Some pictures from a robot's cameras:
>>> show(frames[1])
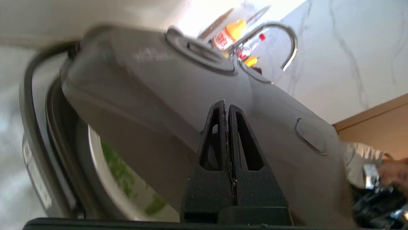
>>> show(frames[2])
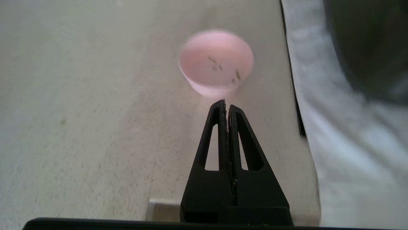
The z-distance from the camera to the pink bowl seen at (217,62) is 0.373 metres.
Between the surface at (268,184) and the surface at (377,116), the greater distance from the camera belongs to the surface at (377,116).
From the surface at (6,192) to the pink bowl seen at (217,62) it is 0.368 metres.
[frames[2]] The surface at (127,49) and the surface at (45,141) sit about 0.210 metres from each other.
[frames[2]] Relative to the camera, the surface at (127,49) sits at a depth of 0.395 metres.
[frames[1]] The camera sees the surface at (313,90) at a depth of 0.937 metres.
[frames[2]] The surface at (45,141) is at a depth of 0.310 metres.
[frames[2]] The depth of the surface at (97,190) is 0.276 metres.
